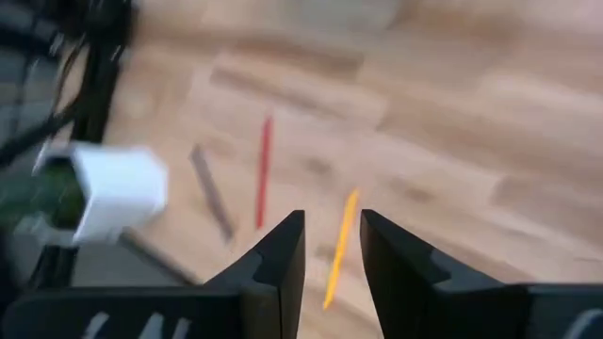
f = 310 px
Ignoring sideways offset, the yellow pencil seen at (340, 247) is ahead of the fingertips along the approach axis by 0.244 m.
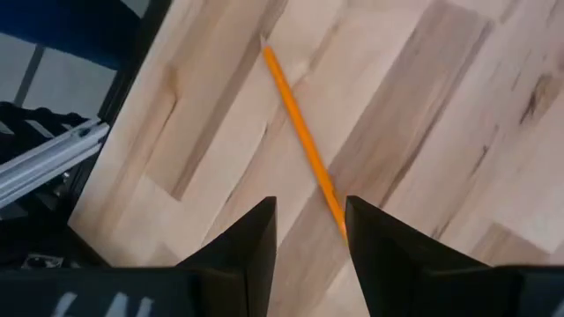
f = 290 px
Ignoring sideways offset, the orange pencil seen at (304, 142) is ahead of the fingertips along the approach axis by 0.095 m.
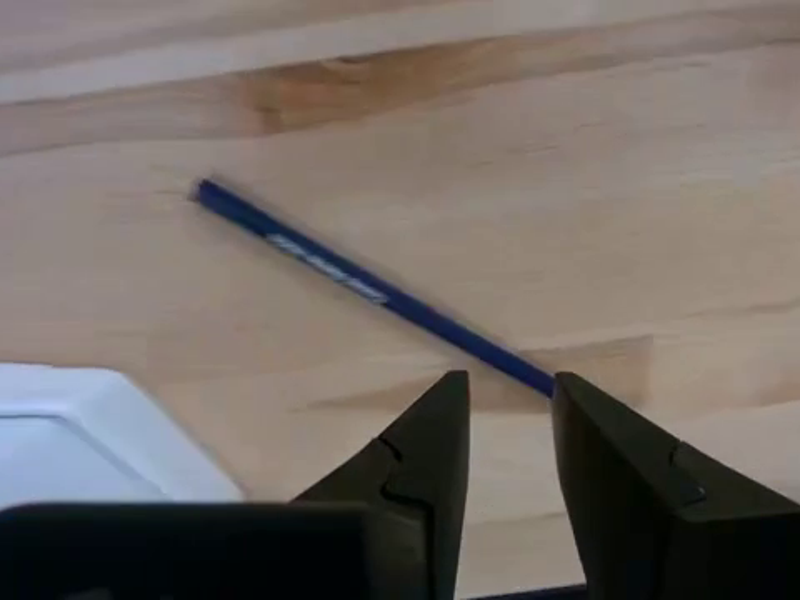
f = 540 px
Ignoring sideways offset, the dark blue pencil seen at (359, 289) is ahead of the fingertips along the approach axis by 0.055 m.
